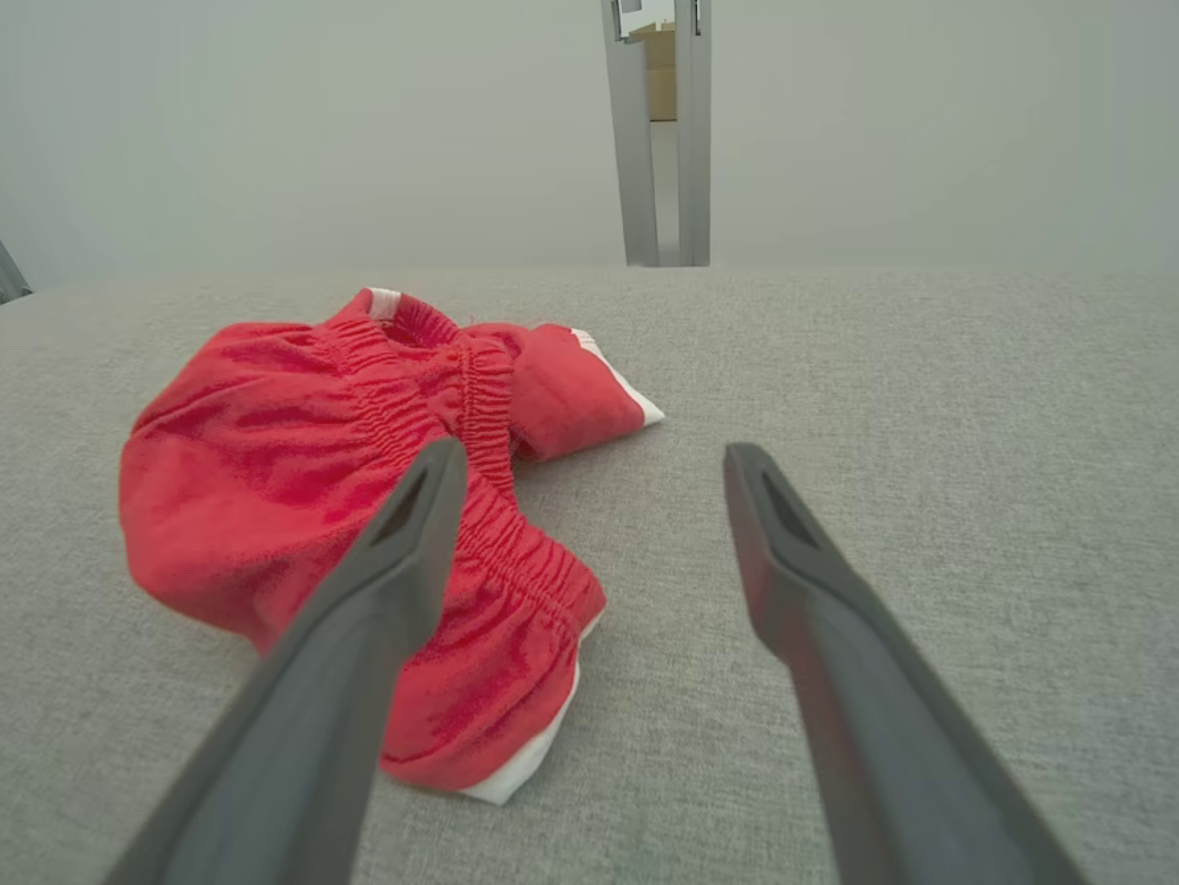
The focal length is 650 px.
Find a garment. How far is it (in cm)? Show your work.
Pixel: (280, 437)
Edge pixels: (125, 444), (603, 590)
Size in the image = sqrt((603 - 125)^2 + (590 - 444)^2) = 500 px
Physical size: about 13.6 cm
Depth = focal length * physical size / size in the image = 650 * 13.6 / 500 = 17.7 cm
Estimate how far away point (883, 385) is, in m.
0.277
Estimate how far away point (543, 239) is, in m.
0.756
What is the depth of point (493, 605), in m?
0.164
